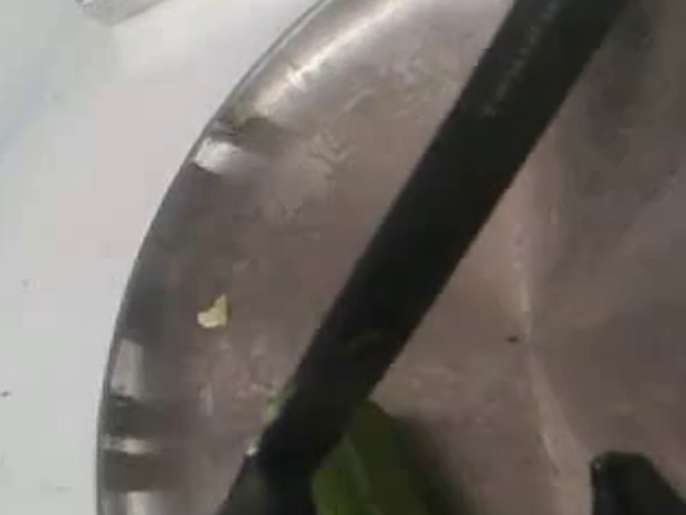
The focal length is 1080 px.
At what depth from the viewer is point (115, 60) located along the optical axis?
1.340 feet

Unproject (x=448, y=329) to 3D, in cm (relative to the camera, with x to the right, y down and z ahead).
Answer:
(2.7, 1.9, 28.0)

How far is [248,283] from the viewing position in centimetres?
32.4

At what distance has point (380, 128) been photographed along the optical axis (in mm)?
317

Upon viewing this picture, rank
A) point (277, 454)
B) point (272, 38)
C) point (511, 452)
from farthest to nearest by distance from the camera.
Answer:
point (272, 38)
point (511, 452)
point (277, 454)

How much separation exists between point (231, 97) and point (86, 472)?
12.2 cm

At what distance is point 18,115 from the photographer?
0.431 metres

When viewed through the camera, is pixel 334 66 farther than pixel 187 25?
No

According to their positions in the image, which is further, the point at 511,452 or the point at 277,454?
the point at 511,452

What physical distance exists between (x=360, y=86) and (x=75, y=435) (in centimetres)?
14.0

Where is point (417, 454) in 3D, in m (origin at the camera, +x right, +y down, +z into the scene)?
(0.019, 0.050, 0.272)

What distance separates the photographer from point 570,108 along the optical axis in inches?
11.15

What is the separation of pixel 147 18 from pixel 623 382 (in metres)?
0.238

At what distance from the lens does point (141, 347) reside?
0.326 meters

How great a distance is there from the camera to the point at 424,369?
280mm

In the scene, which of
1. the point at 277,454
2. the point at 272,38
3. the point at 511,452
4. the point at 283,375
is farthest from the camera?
the point at 272,38

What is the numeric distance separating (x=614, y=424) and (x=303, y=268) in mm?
108

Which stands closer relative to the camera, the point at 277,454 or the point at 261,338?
the point at 277,454

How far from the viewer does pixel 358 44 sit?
1.070 ft

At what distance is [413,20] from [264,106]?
5.3 cm

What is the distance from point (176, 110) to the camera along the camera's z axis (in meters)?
0.377

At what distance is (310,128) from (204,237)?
46 millimetres

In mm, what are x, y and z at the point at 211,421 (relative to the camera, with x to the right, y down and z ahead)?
(-37, 47, 312)
